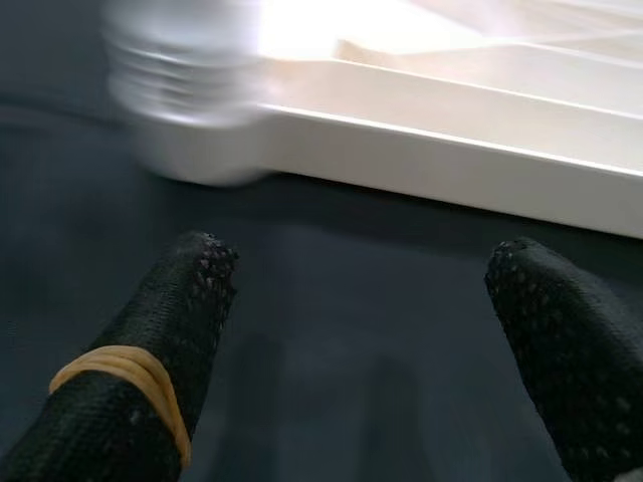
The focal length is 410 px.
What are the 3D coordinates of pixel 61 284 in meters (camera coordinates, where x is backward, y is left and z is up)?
(-0.151, 0.098, -0.020)

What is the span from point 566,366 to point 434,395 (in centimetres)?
8.6

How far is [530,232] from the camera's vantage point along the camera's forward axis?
0.206m

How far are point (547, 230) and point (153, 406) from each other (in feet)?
0.669

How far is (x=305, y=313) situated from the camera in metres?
0.162

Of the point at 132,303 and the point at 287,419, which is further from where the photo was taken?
the point at 287,419

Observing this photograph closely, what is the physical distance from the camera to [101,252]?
0.162 metres

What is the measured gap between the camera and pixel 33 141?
0.197m

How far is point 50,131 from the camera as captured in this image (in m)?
0.204

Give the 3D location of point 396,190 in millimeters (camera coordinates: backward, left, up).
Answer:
(-198, -36, 21)

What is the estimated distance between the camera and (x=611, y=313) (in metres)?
0.066

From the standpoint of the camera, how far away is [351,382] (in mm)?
147

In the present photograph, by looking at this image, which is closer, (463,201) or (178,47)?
(178,47)

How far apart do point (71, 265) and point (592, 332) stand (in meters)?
0.169

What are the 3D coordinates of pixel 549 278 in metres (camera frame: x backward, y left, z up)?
(-0.077, -0.043, -0.009)

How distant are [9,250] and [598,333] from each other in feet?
0.621

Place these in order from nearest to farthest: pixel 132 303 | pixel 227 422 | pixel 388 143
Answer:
pixel 132 303, pixel 227 422, pixel 388 143

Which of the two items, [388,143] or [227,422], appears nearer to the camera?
[227,422]

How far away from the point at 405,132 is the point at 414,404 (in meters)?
0.108

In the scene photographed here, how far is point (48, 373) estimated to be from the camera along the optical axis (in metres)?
0.131

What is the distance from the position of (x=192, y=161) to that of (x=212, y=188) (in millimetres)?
23

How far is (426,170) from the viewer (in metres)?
0.185

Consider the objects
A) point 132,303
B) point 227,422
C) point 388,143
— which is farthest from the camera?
point 388,143
